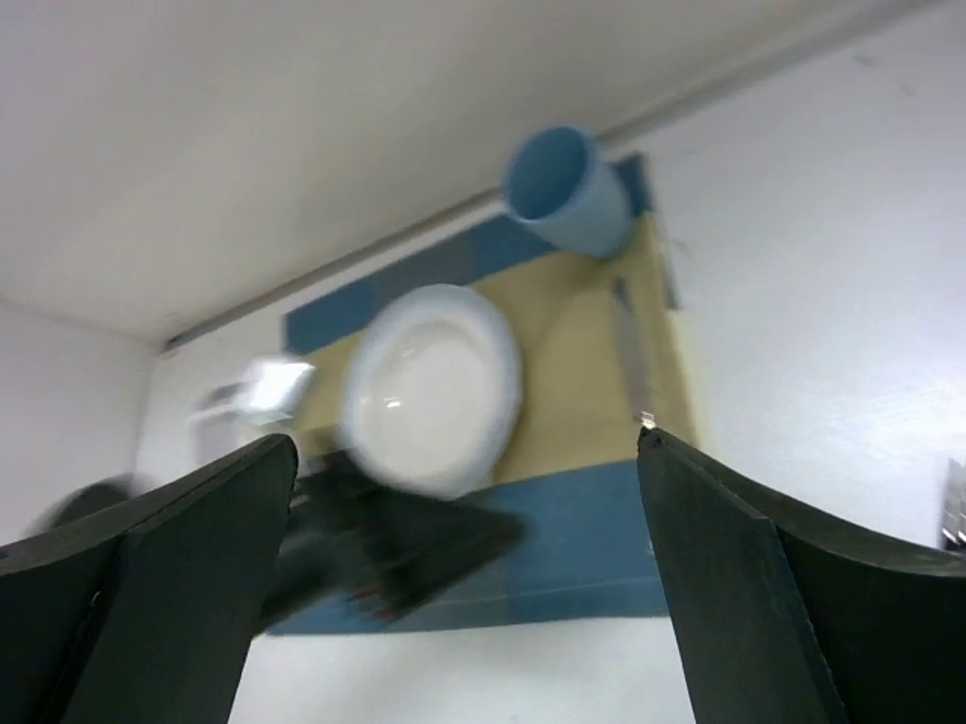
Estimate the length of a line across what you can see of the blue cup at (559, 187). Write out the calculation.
Actual span ≈ 10.9 cm
Edge pixels: (529, 141), (604, 257)
Span in the image = sqrt((604 - 529)^2 + (257 - 141)^2) = 138 px
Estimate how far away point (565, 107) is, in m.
0.524
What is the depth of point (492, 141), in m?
0.560
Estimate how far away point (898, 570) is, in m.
0.060
